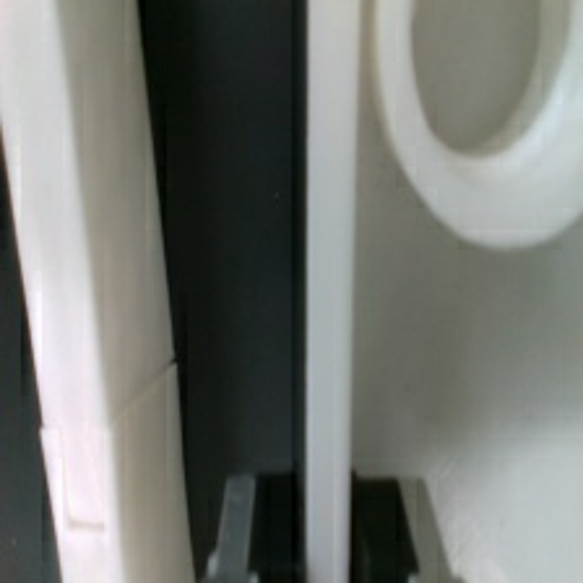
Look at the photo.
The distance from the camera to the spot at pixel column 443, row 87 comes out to 2.9 inches.
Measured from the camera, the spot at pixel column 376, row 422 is 3.3 inches away.
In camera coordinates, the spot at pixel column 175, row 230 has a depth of 4.8 inches.
